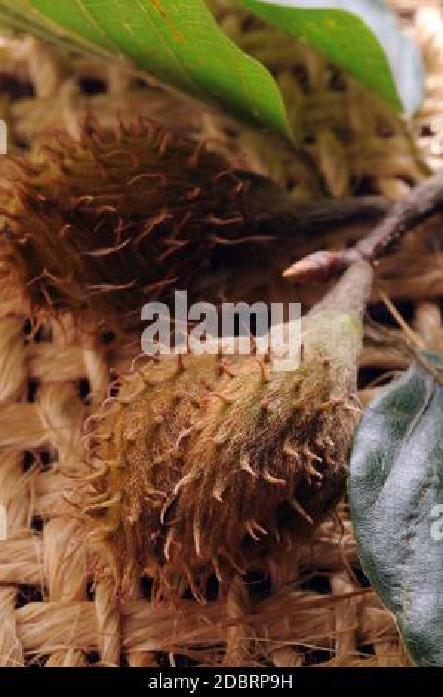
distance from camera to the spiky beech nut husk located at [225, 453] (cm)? 12
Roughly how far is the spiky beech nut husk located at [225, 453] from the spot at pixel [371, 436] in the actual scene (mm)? 14
